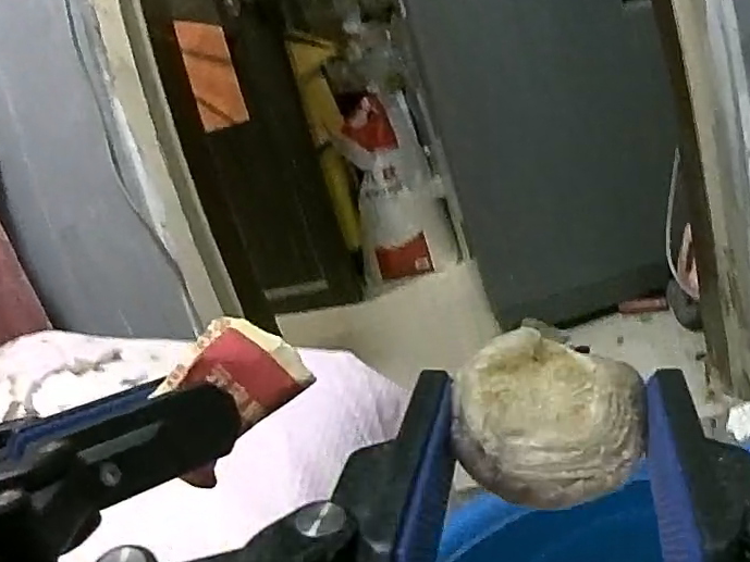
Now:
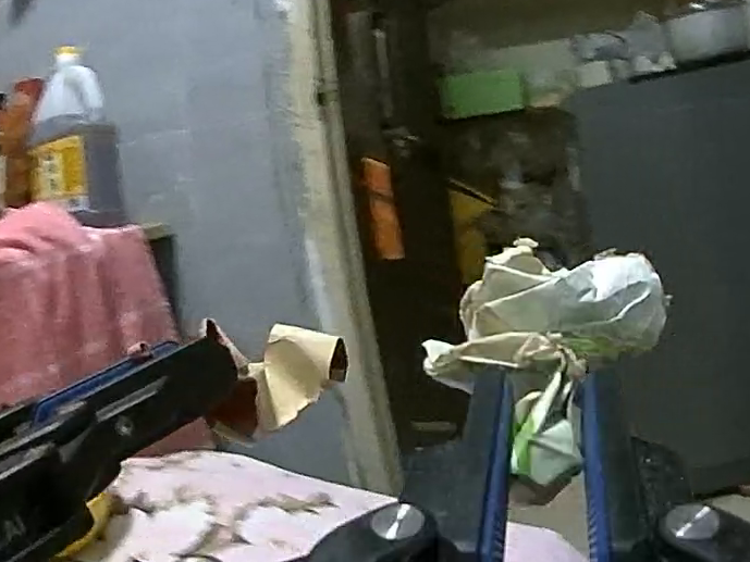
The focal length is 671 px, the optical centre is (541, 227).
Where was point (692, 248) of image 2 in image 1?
[534, 62]
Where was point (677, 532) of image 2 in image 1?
on the gripper
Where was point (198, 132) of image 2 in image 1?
out of view
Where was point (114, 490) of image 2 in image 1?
out of view
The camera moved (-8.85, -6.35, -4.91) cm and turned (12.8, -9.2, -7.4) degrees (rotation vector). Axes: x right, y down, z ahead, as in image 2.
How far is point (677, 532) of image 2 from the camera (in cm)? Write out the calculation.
Same point in image 1: it moves with the camera, so can't triangulate
Estimated depth ≈ 7.6 cm
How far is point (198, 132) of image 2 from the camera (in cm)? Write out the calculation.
Same point in image 1: out of view, so can't triangulate
Estimated depth ≈ 82.2 cm
